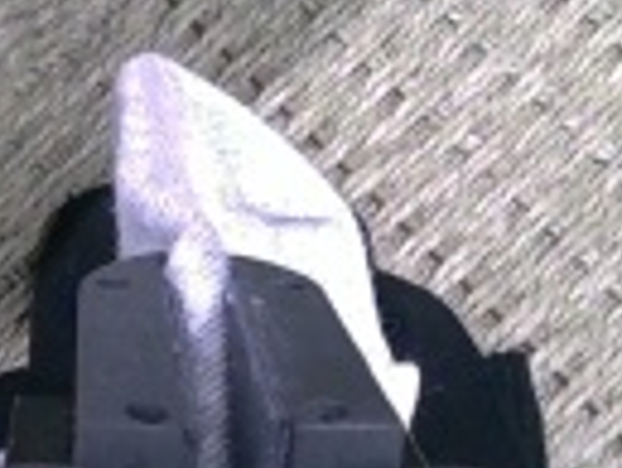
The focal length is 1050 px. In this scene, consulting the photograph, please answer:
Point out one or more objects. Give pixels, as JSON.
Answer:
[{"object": "grey sock", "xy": [209, 229]}]

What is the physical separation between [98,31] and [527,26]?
11.1 cm

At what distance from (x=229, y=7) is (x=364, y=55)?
0.037 m

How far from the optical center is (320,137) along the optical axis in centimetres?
27.4

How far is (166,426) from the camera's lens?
0.275 ft

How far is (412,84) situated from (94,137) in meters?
0.083

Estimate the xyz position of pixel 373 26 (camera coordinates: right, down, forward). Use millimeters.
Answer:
(14, -53, 285)

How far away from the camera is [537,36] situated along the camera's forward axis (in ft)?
0.956

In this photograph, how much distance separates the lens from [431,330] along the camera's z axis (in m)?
0.244

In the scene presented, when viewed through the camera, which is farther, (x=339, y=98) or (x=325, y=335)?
(x=339, y=98)

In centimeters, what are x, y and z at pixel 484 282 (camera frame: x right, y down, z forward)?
(4.1, 1.3, 26.9)

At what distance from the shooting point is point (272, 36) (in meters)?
0.280

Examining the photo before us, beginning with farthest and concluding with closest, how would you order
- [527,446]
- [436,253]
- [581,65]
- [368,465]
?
[581,65] > [436,253] > [527,446] > [368,465]

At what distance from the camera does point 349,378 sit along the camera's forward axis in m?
0.092

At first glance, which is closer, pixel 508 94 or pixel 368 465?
pixel 368 465

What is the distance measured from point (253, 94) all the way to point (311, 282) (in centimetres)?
16.5

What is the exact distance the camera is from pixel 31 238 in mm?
254

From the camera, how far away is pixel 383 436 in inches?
3.35
